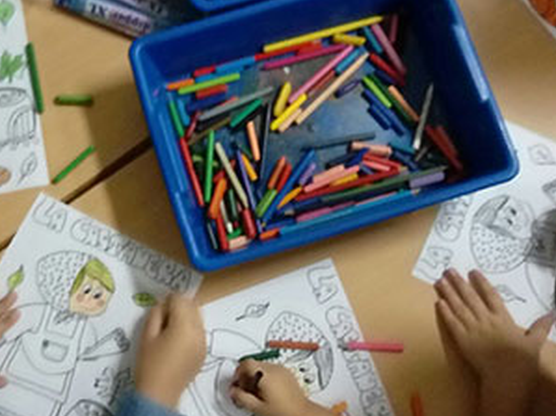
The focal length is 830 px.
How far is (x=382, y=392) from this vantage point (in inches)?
34.4

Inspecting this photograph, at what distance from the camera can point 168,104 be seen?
892 mm

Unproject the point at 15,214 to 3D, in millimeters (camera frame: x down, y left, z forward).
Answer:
(7, 278, 865)

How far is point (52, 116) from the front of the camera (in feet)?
2.93

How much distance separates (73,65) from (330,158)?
0.30 meters

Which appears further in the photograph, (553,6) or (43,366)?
(553,6)

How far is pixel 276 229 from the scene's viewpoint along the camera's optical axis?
33.8 inches

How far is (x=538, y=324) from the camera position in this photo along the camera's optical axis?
0.91 meters

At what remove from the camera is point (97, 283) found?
0.86 meters

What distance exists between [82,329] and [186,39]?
0.32 m

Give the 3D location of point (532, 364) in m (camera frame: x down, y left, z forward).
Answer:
(0.16, -0.26, 0.89)

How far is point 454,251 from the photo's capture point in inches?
36.0

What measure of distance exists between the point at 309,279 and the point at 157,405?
0.68ft

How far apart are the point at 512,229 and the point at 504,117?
13cm

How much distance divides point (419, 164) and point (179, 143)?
26 centimetres

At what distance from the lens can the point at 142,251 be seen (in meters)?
0.87

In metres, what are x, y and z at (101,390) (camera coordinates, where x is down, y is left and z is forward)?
(0.19, 0.18, 0.84)

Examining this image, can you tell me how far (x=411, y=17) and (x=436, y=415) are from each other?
0.43m

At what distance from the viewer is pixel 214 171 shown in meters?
0.89
